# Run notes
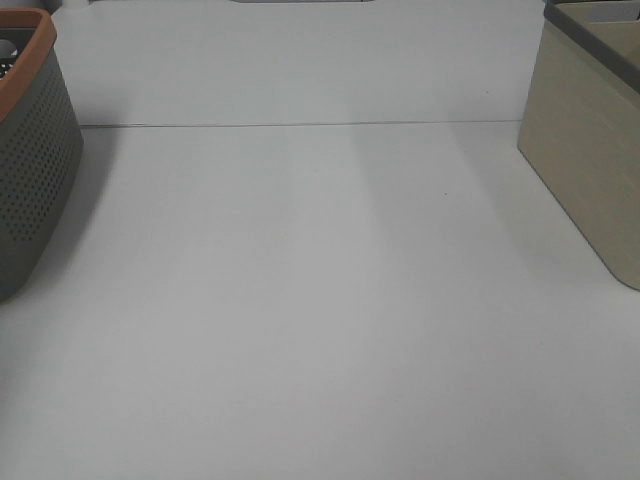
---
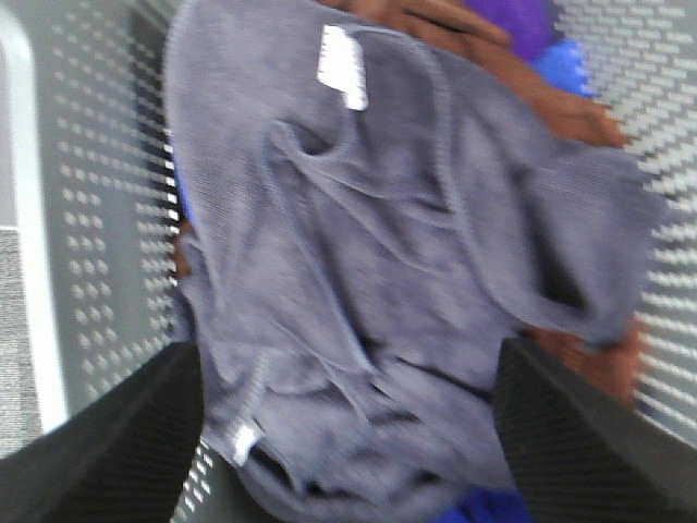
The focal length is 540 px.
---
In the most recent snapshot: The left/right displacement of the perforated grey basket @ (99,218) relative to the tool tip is eleven centimetres left.
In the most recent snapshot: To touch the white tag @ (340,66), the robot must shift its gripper zero centimetres left, six centimetres up and fifteen centimetres forward.
